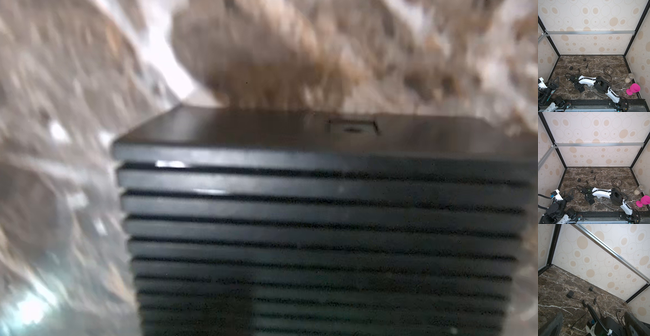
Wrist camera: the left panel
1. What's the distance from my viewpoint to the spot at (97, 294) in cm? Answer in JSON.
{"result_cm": 10.4}
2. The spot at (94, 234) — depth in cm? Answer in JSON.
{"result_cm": 9.9}
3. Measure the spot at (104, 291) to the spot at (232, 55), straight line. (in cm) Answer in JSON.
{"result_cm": 6.7}
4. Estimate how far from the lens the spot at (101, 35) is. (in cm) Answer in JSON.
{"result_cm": 8.4}
